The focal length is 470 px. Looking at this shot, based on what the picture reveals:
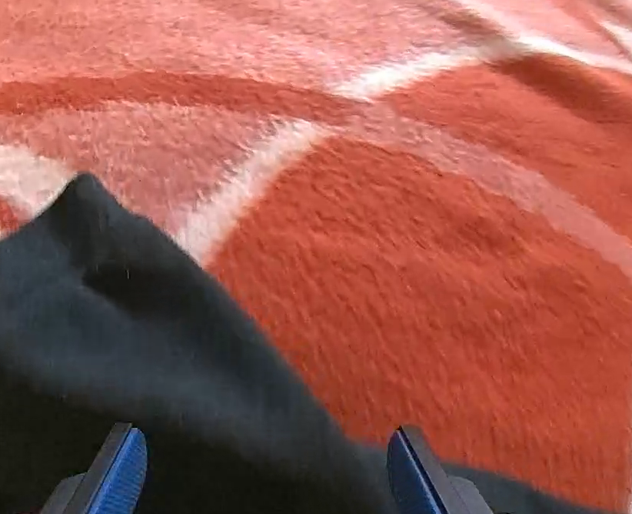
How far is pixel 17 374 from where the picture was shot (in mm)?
150

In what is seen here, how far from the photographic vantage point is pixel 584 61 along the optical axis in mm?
367

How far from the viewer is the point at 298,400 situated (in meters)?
0.174

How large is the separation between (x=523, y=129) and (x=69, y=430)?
1.088 feet

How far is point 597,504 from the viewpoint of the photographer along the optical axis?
0.770ft

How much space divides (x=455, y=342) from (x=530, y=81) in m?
0.225

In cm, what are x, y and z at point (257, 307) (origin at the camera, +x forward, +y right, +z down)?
(23.6, -2.9, 2.5)

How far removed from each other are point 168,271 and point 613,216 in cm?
31.3

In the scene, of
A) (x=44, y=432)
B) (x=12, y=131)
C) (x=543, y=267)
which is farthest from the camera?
(x=543, y=267)

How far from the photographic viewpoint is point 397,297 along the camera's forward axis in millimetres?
252

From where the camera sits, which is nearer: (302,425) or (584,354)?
(302,425)

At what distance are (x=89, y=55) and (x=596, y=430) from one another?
40.6cm

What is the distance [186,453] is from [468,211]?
21.1cm

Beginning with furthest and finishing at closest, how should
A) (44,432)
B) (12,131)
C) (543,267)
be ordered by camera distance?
(543,267) → (12,131) → (44,432)

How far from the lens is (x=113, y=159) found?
0.814 ft

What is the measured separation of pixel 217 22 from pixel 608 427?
0.372 m

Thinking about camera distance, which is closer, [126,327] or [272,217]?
[126,327]

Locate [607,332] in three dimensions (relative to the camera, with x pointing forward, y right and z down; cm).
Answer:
(27.5, 19.8, 4.4)

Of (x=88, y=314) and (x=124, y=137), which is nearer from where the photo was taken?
(x=88, y=314)

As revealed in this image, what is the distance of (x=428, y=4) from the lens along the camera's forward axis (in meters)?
0.342

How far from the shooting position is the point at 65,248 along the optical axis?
7.13 inches

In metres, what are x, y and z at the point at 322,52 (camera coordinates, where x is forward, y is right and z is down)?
(0.301, 0.007, -0.138)

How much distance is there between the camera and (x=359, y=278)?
251 mm
